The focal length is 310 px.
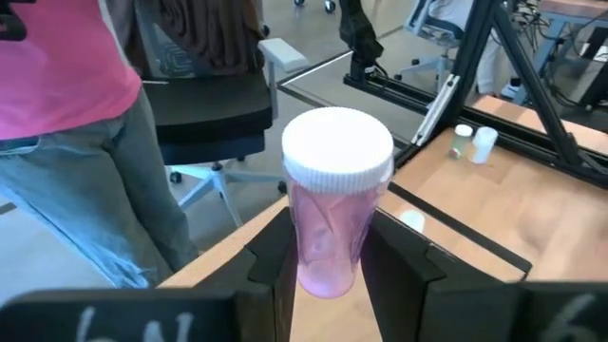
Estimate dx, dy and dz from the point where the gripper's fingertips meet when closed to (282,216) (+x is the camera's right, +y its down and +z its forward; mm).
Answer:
(-17, -4, -14)

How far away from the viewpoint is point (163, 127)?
1031mm

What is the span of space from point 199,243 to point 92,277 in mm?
470

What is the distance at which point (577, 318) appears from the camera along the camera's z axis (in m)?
0.034

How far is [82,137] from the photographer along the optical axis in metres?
0.649

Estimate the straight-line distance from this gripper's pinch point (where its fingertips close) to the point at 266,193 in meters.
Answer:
1.544

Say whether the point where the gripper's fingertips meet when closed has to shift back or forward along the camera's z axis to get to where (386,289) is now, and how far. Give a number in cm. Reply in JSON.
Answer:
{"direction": "back", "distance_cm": 2.6}

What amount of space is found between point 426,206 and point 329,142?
211mm

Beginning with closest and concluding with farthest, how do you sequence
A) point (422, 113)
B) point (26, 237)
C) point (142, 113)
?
point (422, 113) < point (142, 113) < point (26, 237)

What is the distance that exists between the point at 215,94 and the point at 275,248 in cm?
120.2

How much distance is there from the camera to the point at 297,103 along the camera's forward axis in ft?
7.723

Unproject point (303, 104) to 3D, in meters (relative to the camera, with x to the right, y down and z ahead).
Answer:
(0.014, -0.497, 2.339)

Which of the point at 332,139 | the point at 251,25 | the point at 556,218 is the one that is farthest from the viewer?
the point at 251,25

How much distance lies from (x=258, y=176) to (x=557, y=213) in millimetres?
1294

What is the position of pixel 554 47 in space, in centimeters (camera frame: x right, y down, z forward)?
(129.2, -61.8, 154.0)

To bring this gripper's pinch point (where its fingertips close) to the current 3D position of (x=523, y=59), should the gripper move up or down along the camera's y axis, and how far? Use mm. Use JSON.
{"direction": "up", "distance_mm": 201}

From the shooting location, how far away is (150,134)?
828mm

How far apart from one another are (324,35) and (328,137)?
138.46 inches

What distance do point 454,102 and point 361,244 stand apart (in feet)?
2.041

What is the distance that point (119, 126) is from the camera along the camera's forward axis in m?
0.717

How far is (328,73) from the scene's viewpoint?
274.5 cm

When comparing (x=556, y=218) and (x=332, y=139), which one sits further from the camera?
(x=556, y=218)

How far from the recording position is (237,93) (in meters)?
1.186

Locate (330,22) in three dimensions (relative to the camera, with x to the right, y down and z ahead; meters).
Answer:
(0.336, -1.736, 3.599)

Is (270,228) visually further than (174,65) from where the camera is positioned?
No

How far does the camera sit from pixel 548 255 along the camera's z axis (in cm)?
41.6

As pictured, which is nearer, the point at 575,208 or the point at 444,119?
the point at 575,208
